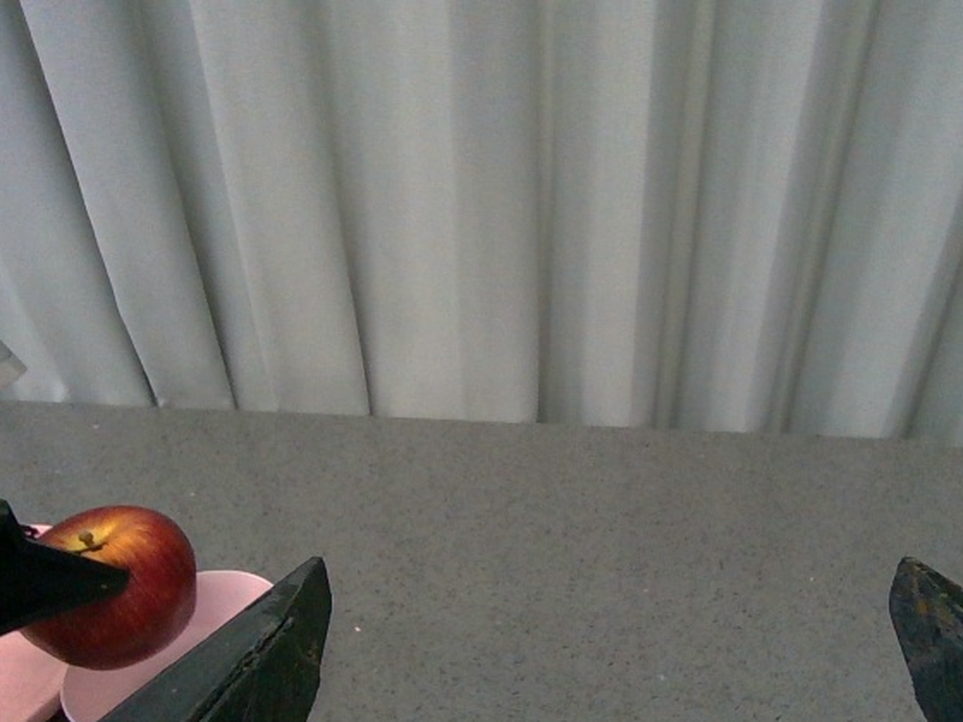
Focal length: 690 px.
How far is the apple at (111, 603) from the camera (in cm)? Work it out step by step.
Actual span ≈ 7.9 cm
Opposite edges: (100, 670), (128, 506)
Apparent span = √((128 - 100)² + (670 - 506)²) = 166 px
Depth = focal length · actual span / apparent span = 690 · 7.9 / 166 = 32.8 cm
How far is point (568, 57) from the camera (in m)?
0.559
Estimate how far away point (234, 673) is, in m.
0.074
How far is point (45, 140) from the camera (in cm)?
57.8
